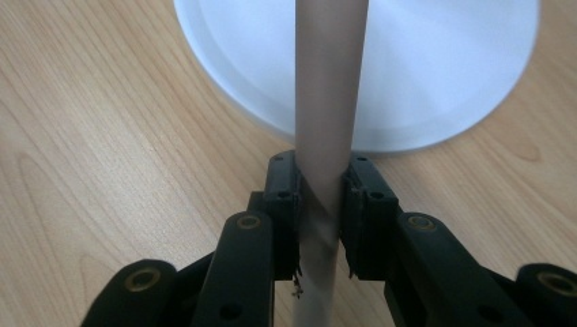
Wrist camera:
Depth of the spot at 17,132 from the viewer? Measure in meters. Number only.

0.147

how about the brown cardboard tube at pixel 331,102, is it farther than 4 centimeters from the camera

Yes

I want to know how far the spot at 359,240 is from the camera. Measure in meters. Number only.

0.077

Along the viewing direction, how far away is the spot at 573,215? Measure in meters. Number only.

0.162

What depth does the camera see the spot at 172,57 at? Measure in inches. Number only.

6.3

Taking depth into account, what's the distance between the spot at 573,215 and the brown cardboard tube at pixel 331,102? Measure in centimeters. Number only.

17.6

